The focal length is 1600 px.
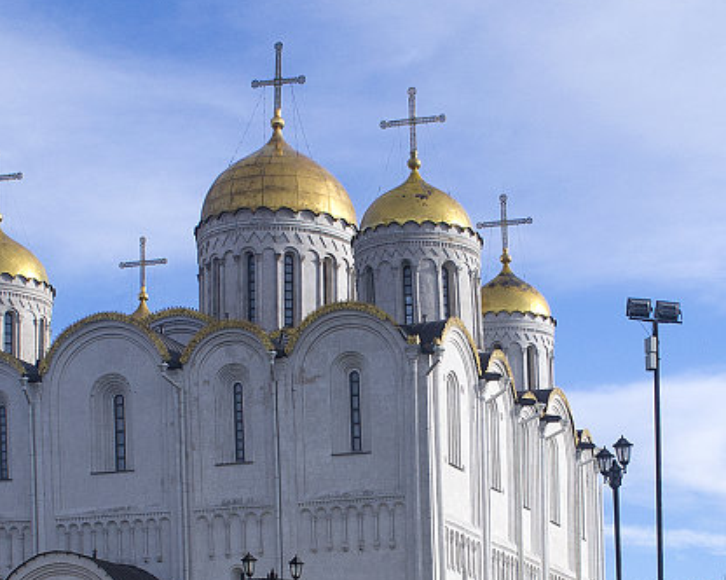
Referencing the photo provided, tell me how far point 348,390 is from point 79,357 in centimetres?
694

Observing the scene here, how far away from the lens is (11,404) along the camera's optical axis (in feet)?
128

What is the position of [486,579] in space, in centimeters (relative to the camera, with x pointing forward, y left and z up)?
(3838, -295, -694)

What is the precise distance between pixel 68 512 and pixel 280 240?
8.70 metres

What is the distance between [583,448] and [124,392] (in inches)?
713

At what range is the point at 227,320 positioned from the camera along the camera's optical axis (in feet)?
124

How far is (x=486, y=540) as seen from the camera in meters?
38.5

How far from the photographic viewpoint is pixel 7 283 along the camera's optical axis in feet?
142

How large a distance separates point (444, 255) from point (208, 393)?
921 cm

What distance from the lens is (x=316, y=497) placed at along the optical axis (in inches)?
1421

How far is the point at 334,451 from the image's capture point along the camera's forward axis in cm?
3616

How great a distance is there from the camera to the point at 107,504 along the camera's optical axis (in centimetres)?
3753

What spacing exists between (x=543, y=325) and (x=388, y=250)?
9286mm

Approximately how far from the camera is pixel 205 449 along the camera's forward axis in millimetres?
37169

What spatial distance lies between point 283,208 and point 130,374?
236 inches

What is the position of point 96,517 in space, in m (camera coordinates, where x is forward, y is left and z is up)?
(37.45, 6.33, -5.41)

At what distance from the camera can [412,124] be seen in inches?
1845

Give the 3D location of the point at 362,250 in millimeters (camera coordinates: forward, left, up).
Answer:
(44193, 46, 1058)
